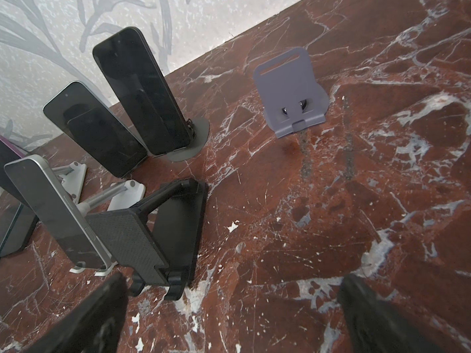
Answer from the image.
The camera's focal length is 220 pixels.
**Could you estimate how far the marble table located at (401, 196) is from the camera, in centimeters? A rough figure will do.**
Roughly 19 centimeters from the viewpoint.

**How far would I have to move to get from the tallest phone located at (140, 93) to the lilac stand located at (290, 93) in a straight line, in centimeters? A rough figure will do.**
Roughly 18 centimeters in a straight line.

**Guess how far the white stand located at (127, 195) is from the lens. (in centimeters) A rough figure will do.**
I'd estimate 35 centimeters.

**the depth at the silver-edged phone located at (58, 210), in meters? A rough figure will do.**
I'd estimate 0.25 meters.

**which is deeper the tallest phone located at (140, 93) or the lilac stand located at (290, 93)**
Looks like the tallest phone.

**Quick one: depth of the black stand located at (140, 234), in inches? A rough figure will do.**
Close to 8 inches.

